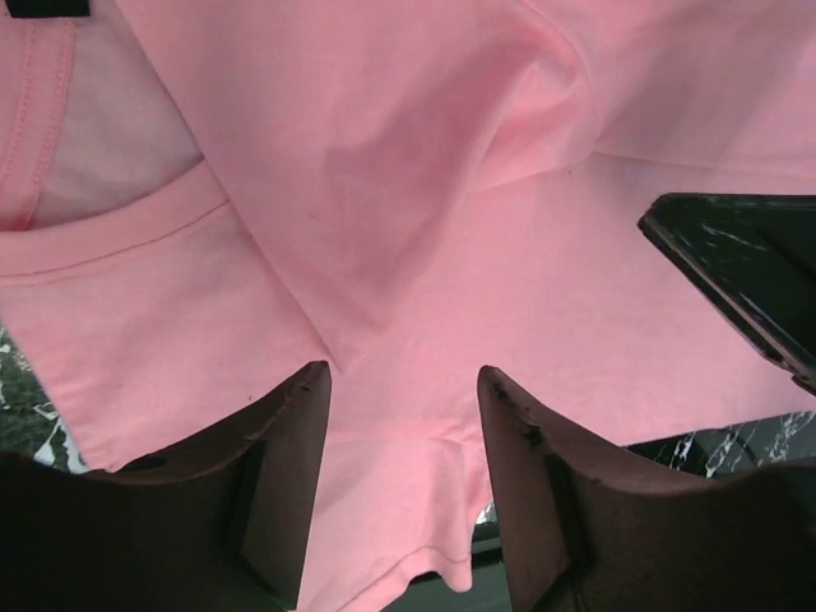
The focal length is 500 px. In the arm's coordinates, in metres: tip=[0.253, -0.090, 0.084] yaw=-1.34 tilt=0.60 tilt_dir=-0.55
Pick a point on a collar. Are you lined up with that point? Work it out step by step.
Collar: at (38, 115)
Where the gripper would land if it went straight down: (329, 286)
Offset right in the picture ≈ -0.084 m
Offset up in the picture ≈ 0.070 m
Picture right, in the arm's axes = (cos(yaw), sin(yaw)) = (cos(-1.34), sin(-1.34)) = (0.229, -0.973)
Picture up, in the arm's axes = (-sin(yaw), cos(yaw)) = (0.973, 0.229)
Move = offset right × picture right + offset up × picture up = -0.084 × (0.229, -0.973) + 0.070 × (0.973, 0.229) = (0.049, 0.098) m
Target = tip + move = (0.253, -0.090) + (0.049, 0.098) = (0.302, 0.008) m
Distance to move = √(0.049² + 0.098²) = 0.110 m
Lined up (within 0.02 m)? 0.110 ≥ 0.02, so no
